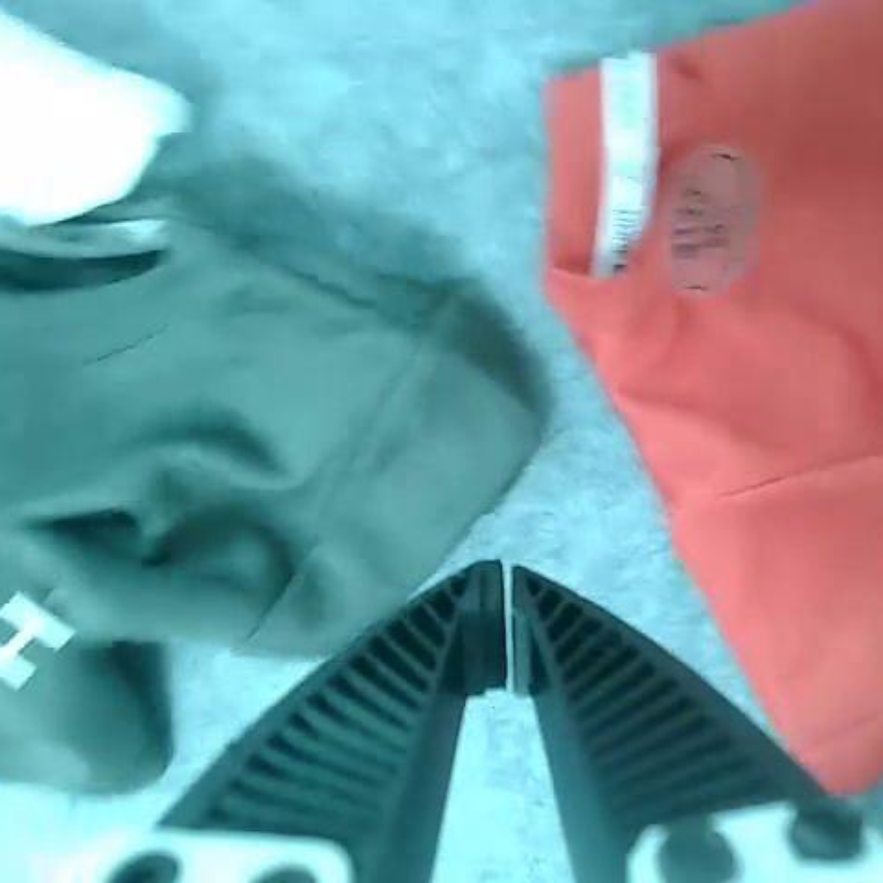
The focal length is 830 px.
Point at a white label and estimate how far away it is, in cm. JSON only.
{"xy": [624, 78], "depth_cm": 20.5}
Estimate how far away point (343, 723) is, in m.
0.095
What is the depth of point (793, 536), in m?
0.239
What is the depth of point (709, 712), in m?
0.097
